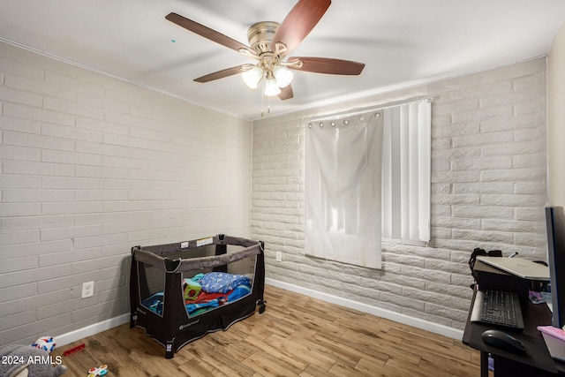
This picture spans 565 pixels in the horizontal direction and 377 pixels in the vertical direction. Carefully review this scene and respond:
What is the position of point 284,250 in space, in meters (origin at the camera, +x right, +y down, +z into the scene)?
(0.03, 0.81, 3.39)

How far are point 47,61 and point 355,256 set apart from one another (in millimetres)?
3213

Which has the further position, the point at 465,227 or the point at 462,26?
the point at 465,227

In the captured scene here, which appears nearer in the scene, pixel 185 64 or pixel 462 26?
pixel 462 26

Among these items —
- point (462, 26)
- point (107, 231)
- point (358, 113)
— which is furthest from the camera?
point (358, 113)

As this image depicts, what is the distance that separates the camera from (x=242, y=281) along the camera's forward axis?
8.68 feet

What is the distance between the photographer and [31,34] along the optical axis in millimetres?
1745

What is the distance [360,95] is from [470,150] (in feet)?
3.88

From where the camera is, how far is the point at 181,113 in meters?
2.90

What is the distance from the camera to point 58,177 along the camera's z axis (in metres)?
2.04

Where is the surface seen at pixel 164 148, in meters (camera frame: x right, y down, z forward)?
(-1.25, -0.42, 2.74)

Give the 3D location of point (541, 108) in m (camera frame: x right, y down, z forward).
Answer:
(1.94, -0.60, 1.93)

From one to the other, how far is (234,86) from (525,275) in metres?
2.59

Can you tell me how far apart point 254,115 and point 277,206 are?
4.23 ft

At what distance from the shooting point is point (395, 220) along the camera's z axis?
2549 mm

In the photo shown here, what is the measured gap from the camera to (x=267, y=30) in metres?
1.57

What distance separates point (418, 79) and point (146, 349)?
10.8 ft

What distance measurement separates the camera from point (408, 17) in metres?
1.52

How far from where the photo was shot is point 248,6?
1.44 m

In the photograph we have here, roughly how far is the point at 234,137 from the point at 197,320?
2274 mm

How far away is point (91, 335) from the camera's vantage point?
7.18 ft

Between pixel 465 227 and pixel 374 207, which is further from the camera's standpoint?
pixel 374 207

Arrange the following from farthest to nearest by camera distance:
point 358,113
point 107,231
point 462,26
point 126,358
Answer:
point 358,113, point 107,231, point 126,358, point 462,26
